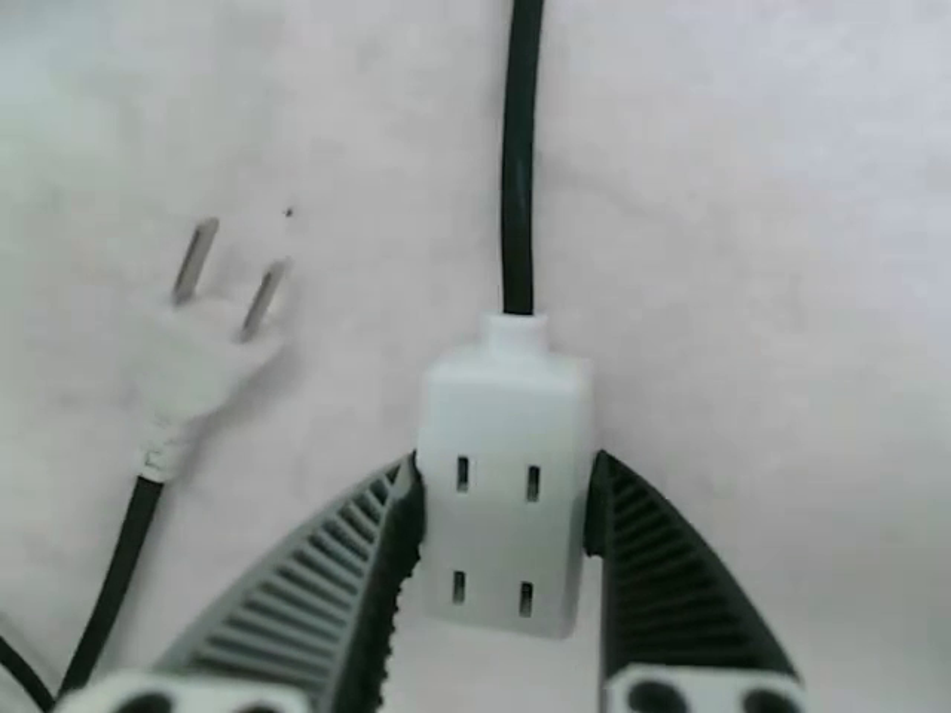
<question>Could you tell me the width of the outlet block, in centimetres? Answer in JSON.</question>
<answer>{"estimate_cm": 3.0}</answer>
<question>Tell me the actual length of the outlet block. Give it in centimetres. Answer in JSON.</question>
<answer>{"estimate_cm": 5.5}</answer>
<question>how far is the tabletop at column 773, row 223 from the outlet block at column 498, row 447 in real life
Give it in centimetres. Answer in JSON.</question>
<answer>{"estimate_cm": 6.1}</answer>
